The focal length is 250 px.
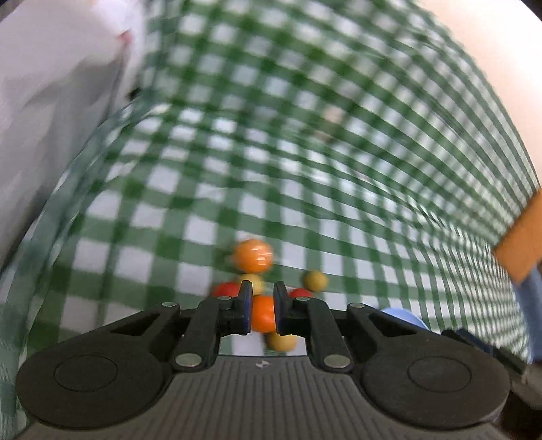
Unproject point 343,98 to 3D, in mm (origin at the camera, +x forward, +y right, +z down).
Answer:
(420, 151, -242)

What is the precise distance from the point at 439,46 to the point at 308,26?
30.4 cm

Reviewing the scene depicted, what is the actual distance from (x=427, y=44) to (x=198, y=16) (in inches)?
17.55

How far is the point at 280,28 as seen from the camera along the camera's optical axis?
31.9 cm

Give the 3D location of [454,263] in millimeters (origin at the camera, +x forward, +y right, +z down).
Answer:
(533, 512, 103)

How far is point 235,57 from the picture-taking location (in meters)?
0.350

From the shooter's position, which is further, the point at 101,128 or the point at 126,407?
the point at 101,128

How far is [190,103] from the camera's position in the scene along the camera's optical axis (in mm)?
397

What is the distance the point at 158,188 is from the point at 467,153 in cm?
73.6

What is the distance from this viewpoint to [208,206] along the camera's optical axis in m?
0.296

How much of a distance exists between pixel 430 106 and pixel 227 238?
1.719 feet

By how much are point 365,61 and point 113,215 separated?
0.465 m

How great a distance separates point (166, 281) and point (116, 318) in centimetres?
6.3

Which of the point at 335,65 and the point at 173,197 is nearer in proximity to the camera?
the point at 173,197

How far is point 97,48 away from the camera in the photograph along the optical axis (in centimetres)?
17.2

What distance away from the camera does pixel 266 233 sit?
1.041ft

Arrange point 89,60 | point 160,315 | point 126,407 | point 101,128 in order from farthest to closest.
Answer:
point 101,128 → point 89,60 → point 160,315 → point 126,407

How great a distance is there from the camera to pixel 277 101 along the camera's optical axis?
417 mm

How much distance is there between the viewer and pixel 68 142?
195 mm

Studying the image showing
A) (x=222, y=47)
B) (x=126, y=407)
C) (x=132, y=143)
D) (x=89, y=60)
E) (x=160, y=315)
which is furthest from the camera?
(x=222, y=47)

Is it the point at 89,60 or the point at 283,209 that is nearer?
the point at 89,60

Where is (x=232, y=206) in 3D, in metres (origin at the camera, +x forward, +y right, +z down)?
(0.314, -0.040, -0.024)

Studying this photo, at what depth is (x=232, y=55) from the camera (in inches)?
13.63
